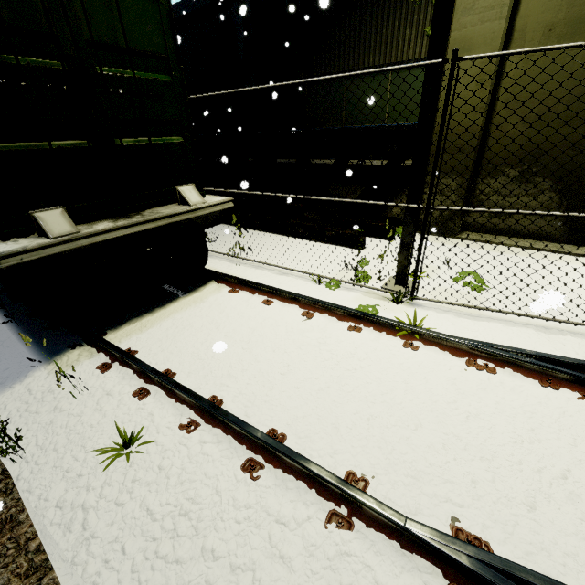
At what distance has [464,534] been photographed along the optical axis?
5.98 ft

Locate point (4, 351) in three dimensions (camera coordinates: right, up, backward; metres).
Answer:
(-3.65, -0.75, -3.70)

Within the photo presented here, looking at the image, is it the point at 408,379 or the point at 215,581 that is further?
the point at 408,379

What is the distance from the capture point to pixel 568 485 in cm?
209

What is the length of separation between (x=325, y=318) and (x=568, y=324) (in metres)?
3.34

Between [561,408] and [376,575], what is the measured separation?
224cm

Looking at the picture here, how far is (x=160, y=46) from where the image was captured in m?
3.66

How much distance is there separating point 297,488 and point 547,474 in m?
1.84

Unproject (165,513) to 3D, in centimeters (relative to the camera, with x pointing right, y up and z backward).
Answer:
(-88, -154, -204)

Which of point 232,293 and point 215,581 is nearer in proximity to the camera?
point 215,581

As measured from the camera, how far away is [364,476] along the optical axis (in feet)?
7.13

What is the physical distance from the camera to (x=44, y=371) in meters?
3.33

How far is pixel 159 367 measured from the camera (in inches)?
128

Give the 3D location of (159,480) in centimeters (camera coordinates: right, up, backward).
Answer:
(-101, -143, -223)

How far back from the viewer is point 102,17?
10.3 feet

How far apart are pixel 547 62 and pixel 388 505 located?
8051 millimetres

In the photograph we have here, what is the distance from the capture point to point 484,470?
2.18m

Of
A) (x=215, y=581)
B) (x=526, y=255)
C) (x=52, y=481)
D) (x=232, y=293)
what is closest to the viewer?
(x=215, y=581)

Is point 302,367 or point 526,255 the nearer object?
point 302,367

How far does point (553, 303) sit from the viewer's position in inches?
104

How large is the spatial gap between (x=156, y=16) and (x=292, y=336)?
13.9 feet

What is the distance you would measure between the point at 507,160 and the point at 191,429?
803cm

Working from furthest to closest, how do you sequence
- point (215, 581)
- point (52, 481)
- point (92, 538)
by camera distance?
point (52, 481)
point (92, 538)
point (215, 581)
